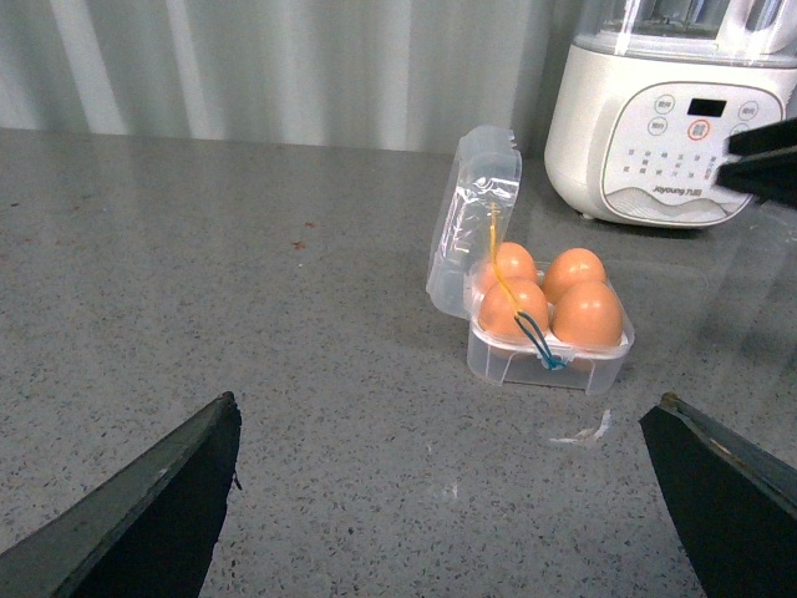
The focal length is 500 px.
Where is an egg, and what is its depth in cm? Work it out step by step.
Position in the image: (588, 314)
Opposite edges: (553, 313), (622, 313)
Size in the image = 622 − 553 = 69 px
Physical size ≈ 3.9 cm
Depth = focal length × physical size / size in the image = 500 × 3.9 / 69 = 28.3 cm
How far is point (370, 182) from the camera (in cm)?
63.5
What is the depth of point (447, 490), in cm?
24.7
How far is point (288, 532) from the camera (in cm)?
22.4
